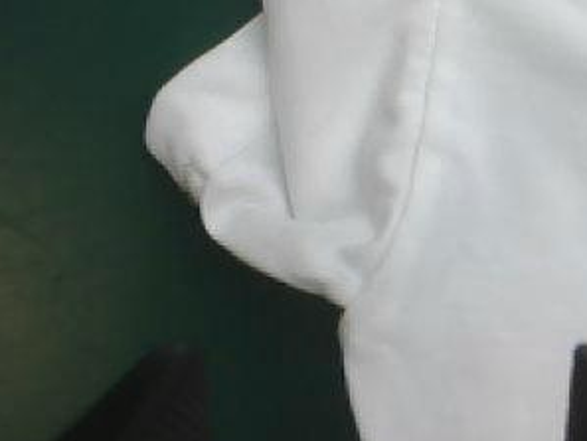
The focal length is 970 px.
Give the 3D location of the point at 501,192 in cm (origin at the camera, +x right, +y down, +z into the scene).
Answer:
(4.9, -0.6, 22.8)

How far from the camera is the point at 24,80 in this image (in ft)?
0.774

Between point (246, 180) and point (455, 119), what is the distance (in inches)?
2.00

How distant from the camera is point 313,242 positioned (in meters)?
0.217

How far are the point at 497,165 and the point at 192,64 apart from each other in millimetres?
75

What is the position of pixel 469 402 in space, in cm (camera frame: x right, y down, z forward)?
(4.2, 4.3, 23.3)

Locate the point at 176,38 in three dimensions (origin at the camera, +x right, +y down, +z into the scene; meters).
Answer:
(-0.027, -0.043, 0.231)

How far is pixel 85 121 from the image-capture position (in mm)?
236

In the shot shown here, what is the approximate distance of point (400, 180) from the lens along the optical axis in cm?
22.4

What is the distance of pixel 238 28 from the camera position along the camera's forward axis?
0.754 feet

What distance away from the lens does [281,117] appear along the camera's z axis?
0.737 ft

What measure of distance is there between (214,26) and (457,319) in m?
0.090

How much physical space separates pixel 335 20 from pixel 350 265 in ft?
0.184

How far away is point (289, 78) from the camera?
0.224 m

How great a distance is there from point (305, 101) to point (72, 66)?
5.6 centimetres

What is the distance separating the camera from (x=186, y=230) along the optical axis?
237 millimetres

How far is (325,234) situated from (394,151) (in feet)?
0.083

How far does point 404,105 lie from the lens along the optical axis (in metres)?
0.223
